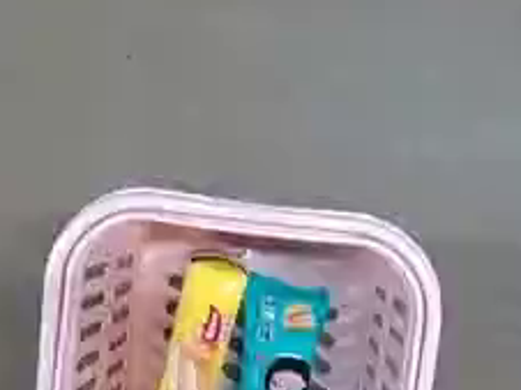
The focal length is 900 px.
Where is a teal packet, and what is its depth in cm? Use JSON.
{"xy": [282, 312], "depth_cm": 56.8}
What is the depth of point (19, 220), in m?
0.59
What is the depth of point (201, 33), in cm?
57.4
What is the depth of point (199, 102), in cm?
58.0
